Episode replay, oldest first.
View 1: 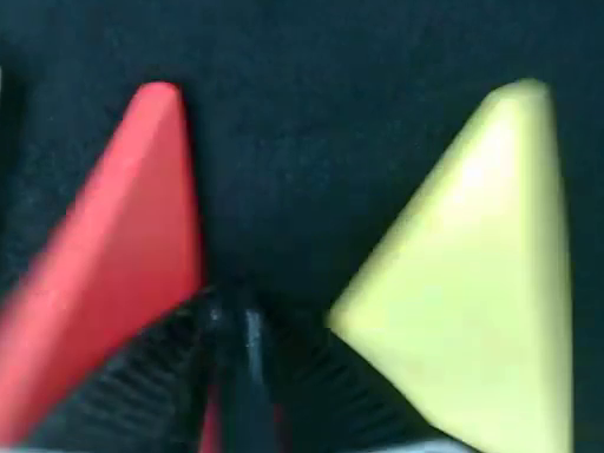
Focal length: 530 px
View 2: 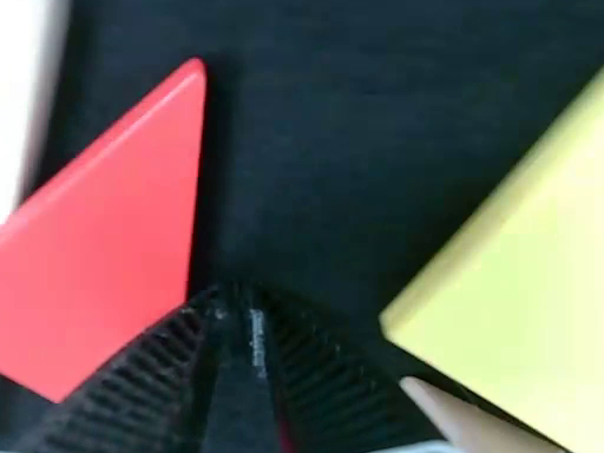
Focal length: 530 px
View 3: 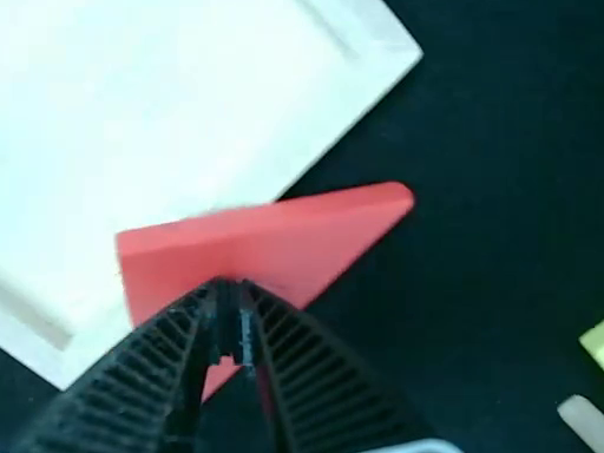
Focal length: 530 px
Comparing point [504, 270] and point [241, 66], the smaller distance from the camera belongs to point [241, 66].
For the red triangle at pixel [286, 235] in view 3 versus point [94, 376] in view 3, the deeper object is the red triangle at pixel [286, 235] in view 3.
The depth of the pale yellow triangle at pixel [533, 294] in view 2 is 11.3 cm.
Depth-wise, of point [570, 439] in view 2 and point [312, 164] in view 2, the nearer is point [312, 164] in view 2.
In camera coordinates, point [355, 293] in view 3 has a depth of 14.1 cm.
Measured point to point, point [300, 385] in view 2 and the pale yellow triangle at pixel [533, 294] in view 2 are 5.3 cm apart.
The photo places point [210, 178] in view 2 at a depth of 10.7 cm.
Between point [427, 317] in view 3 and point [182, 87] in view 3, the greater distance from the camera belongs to point [427, 317] in view 3.
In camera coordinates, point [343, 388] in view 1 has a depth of 9.5 cm.
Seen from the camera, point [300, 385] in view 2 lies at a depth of 9.5 cm.
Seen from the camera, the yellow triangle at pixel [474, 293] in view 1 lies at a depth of 11.3 cm.
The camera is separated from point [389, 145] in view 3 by 12.8 cm.
